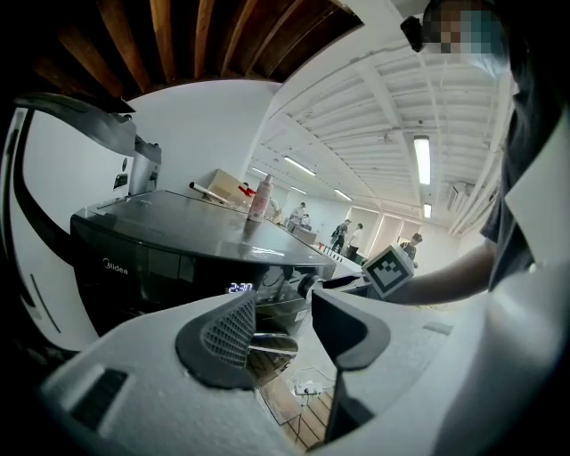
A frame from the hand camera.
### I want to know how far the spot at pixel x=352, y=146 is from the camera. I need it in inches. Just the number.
93.0

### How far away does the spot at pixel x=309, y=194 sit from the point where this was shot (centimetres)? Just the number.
522.1

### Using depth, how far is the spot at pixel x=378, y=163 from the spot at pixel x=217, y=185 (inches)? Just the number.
123.9

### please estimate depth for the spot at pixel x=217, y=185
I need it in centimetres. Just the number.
127.6

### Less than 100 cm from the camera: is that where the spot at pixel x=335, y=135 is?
No

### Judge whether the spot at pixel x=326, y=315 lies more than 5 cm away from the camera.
Yes

